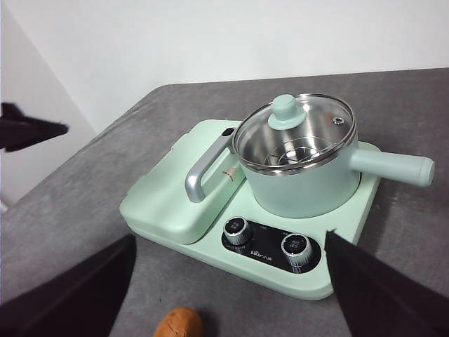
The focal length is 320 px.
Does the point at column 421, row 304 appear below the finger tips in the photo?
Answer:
yes
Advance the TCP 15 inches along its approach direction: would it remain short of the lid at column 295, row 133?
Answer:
no
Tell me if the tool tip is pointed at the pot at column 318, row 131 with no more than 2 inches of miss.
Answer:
no
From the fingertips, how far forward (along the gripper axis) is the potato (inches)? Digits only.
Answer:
6.8
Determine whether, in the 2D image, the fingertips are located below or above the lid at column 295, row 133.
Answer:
below
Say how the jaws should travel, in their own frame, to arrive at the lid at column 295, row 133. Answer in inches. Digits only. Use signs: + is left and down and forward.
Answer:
-3.2, 1.2, 10.8
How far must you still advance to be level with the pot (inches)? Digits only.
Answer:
10.5
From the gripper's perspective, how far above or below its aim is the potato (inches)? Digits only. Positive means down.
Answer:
9.0
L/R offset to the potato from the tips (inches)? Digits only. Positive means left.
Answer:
2.2
